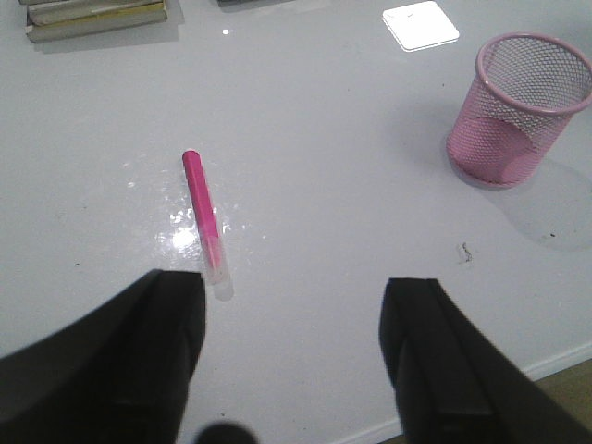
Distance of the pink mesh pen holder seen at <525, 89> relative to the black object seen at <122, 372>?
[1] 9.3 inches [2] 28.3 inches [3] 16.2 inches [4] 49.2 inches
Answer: [3]
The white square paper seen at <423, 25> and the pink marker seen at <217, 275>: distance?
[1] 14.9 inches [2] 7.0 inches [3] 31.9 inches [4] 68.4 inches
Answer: [1]
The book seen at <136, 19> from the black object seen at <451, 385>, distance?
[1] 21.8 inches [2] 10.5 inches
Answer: [1]
